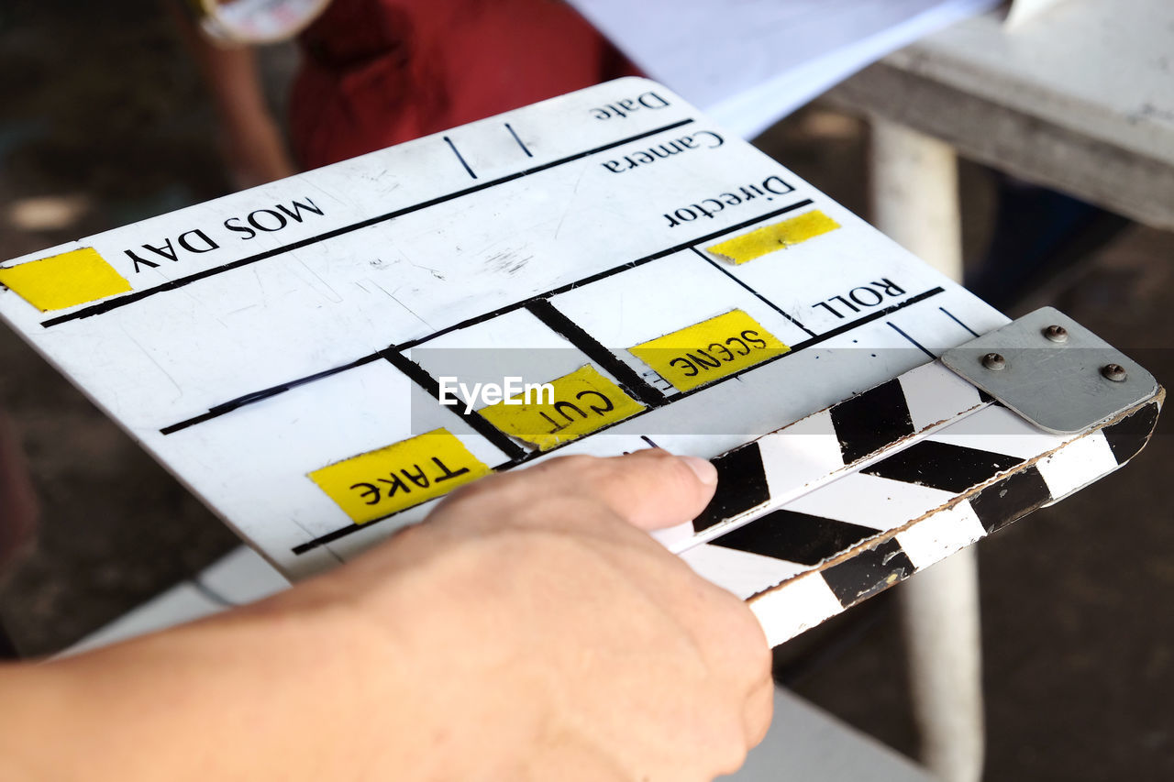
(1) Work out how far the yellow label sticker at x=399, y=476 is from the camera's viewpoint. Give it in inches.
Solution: 20.1in
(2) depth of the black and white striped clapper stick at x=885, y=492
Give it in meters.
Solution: 0.516m
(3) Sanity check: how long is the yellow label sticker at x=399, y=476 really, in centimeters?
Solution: 4.9cm
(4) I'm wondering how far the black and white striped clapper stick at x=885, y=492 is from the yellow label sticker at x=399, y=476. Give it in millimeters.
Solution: 155mm
